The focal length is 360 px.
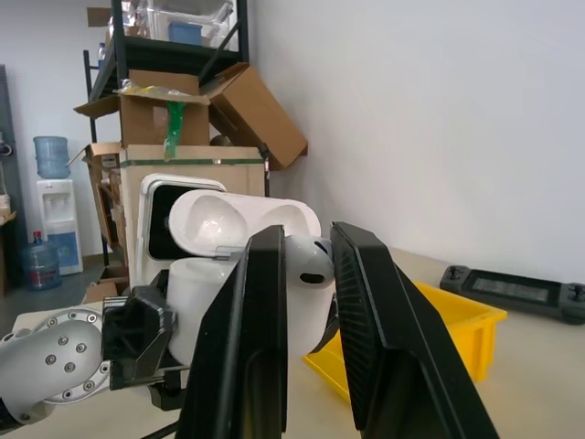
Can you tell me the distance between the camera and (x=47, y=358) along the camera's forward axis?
0.220 meters

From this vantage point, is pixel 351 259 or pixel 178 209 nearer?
pixel 351 259

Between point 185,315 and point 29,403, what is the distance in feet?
0.516

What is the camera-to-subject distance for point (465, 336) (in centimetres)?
35.1

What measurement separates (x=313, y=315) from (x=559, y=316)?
619 millimetres

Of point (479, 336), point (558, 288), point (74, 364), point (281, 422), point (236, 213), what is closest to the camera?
point (281, 422)

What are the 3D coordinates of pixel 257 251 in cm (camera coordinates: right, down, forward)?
(-0.7, 0.7, 7.7)

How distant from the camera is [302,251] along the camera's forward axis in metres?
0.099

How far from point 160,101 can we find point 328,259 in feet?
3.280

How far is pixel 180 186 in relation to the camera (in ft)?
0.590

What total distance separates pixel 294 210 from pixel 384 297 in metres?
0.089

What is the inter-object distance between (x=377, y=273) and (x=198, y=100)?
3.311 ft

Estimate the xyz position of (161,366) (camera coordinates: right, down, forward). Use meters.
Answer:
(-0.055, 0.063, 0.154)

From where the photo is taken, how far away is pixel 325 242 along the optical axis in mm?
100

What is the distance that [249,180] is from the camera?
1073 millimetres

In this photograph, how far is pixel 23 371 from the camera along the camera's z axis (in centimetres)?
21.5

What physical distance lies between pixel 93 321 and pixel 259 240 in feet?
0.659

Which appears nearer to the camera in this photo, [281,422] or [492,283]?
[281,422]

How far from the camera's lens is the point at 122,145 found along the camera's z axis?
3.134 ft

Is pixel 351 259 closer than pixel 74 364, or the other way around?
pixel 351 259

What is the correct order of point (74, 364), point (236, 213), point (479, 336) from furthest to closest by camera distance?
point (479, 336) → point (74, 364) → point (236, 213)

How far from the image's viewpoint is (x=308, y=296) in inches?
4.13

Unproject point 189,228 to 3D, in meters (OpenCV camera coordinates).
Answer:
(-0.042, 0.004, 0.152)
